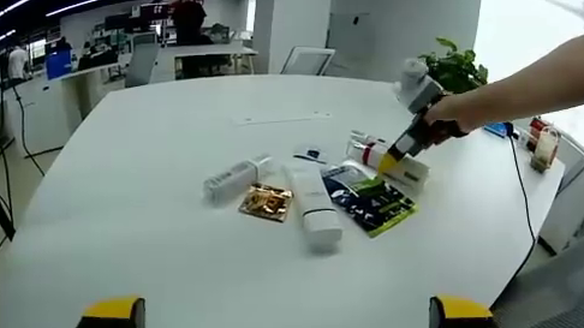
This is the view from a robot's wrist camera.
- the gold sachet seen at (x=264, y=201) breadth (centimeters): 6.2
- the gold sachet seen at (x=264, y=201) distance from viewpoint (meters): 0.354
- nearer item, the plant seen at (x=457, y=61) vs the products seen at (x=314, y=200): products
